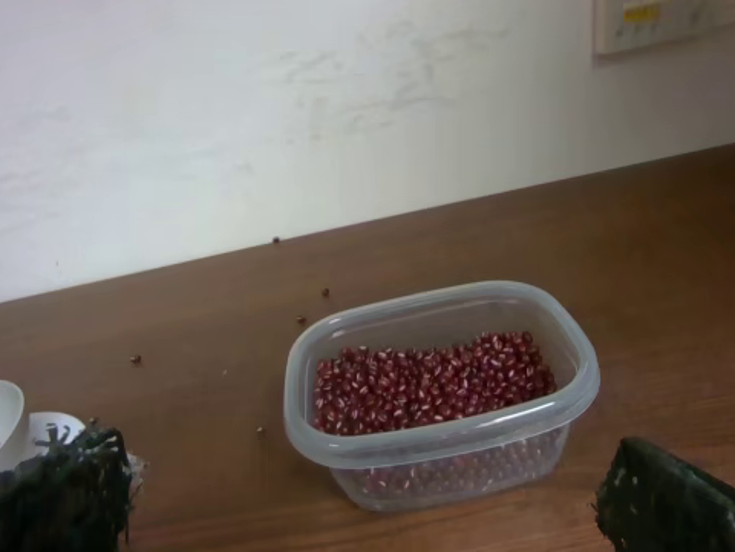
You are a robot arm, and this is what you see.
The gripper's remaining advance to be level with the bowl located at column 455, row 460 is 11.0 centimetres.
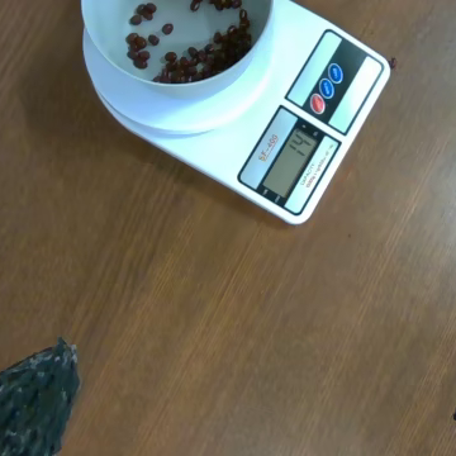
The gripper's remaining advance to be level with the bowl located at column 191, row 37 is 25.8 centimetres.
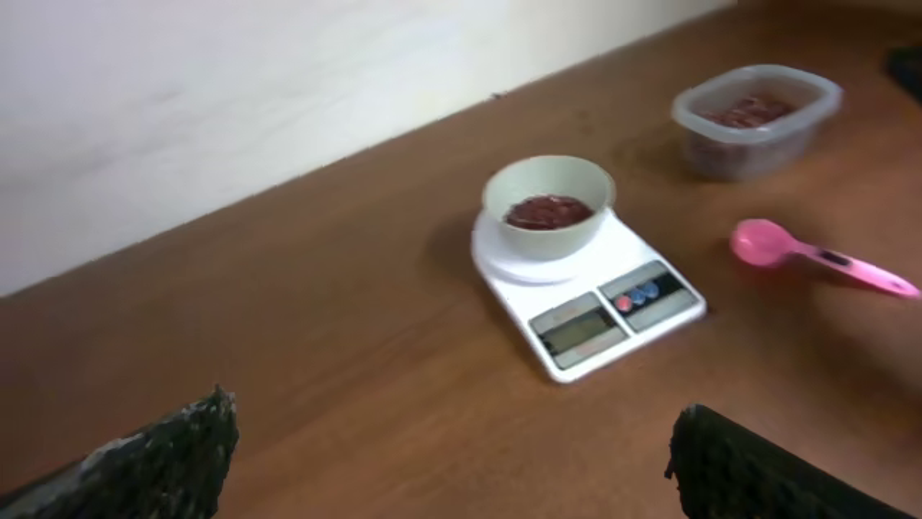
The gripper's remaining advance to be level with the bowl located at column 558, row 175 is 40.5 centimetres.
